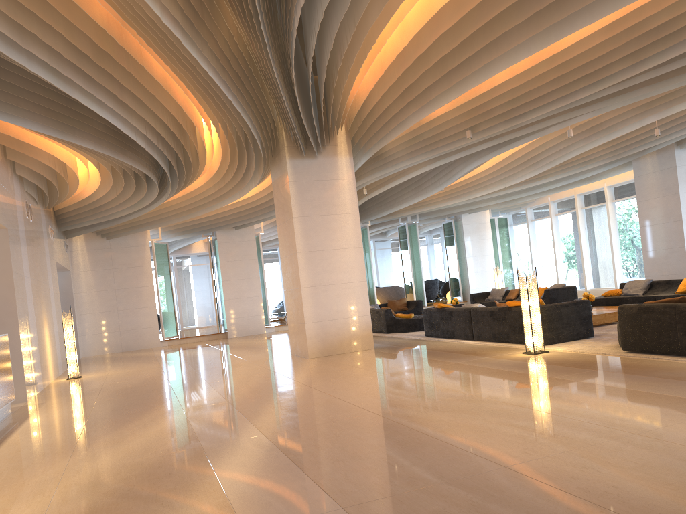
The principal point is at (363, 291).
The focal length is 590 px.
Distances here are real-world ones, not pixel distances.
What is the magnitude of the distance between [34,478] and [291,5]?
4404 mm

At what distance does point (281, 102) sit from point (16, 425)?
16.6 ft

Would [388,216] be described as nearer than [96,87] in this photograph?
No

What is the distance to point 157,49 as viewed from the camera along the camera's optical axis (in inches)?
257

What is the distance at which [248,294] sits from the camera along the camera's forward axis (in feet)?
64.4

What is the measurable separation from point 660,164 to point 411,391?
11063mm

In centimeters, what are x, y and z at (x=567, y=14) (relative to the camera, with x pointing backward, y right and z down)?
(-590, 202, -275)

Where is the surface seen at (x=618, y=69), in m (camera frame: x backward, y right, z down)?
(-7.79, 3.34, -2.91)

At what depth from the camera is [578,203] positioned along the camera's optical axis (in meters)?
20.3

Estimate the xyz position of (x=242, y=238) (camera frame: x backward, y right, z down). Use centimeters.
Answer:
(-1963, -399, -174)

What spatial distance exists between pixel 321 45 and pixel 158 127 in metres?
2.92

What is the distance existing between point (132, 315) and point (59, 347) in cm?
544

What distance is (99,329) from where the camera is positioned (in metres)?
18.2

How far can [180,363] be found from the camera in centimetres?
1241

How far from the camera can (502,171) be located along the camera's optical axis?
1567cm

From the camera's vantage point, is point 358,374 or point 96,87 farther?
point 358,374

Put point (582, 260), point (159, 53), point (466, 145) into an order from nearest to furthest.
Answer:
1. point (159, 53)
2. point (466, 145)
3. point (582, 260)

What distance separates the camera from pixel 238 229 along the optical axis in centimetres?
1959

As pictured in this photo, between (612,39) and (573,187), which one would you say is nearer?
(612,39)

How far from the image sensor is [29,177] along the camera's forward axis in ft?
34.2

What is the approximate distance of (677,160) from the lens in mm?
13734

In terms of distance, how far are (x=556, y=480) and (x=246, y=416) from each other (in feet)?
11.3

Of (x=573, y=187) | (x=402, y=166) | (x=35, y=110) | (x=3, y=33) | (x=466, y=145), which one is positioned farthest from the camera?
(x=573, y=187)
